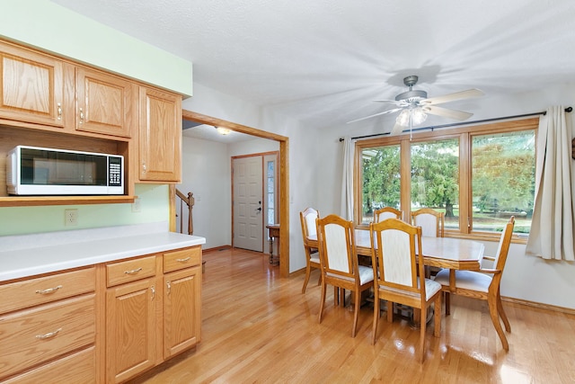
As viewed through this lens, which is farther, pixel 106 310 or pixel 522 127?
pixel 522 127

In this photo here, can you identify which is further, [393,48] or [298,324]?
[298,324]

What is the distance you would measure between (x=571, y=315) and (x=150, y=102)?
14.9ft

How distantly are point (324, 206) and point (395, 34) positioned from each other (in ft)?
10.4

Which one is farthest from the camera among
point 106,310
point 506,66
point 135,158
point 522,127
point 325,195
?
point 325,195

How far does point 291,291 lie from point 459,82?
3.04 metres

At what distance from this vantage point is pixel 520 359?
83.5 inches

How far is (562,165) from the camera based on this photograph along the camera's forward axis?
9.55 feet

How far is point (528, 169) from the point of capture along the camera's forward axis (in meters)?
3.27

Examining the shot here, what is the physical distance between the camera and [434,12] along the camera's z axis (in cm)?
177

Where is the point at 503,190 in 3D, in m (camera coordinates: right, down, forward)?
(2.65, -0.02, 3.42)

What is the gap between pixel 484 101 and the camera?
342cm

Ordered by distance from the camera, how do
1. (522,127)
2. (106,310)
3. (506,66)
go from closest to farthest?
1. (106,310)
2. (506,66)
3. (522,127)

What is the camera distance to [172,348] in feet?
6.60

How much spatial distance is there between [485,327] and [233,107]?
11.3 feet

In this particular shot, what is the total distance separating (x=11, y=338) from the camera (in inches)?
53.8

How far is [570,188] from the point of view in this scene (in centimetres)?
291

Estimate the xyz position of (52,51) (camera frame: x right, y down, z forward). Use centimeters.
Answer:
(-140, -84, 167)

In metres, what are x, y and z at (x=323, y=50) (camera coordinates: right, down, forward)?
(0.29, -1.14, 2.26)

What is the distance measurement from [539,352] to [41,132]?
13.2 ft

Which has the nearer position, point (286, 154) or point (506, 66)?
point (506, 66)

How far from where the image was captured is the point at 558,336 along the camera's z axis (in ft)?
8.08

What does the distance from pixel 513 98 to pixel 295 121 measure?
2.75 m
